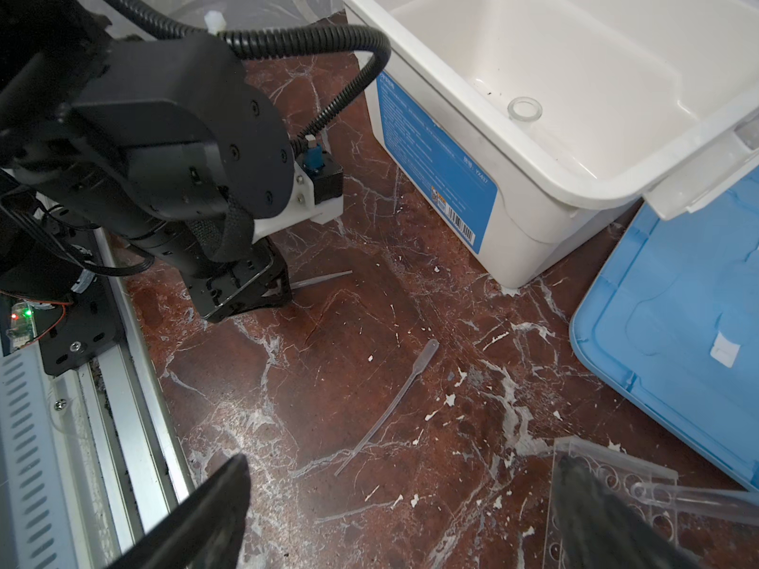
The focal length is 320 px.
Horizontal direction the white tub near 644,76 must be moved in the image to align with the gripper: left.
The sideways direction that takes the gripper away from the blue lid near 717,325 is left.
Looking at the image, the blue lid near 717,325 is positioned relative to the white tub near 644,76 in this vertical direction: down.
